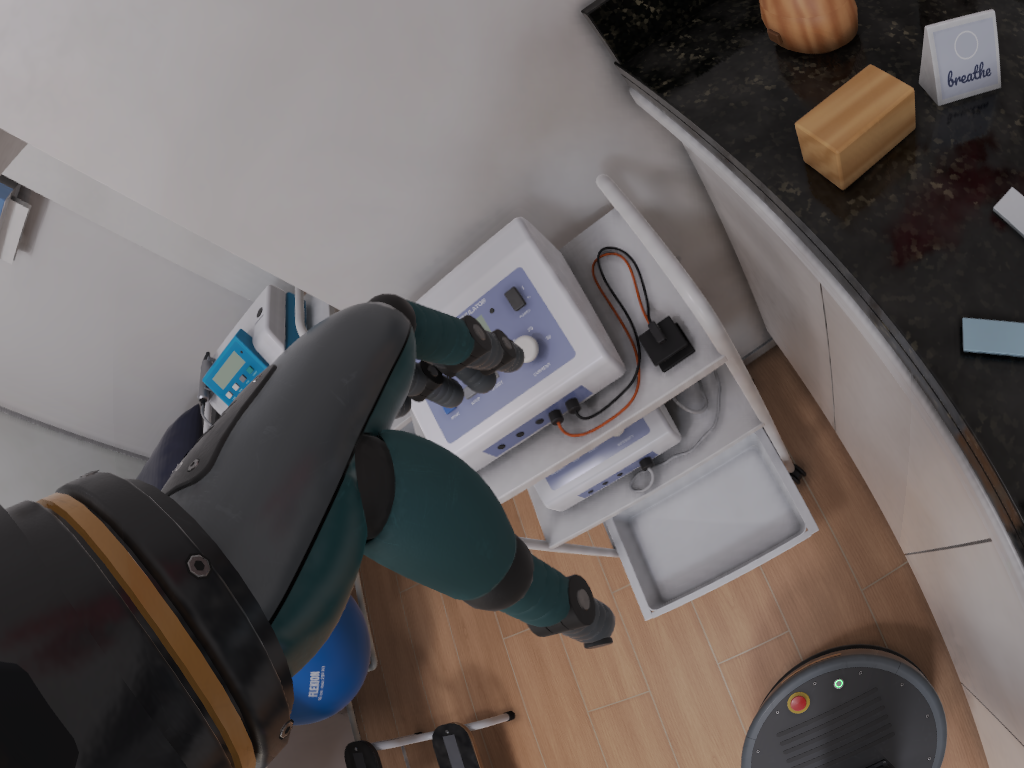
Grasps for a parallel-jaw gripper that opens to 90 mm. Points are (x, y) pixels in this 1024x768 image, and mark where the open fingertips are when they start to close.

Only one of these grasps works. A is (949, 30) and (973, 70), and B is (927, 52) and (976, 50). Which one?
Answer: A

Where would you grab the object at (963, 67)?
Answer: [[918, 53], [1001, 42]]

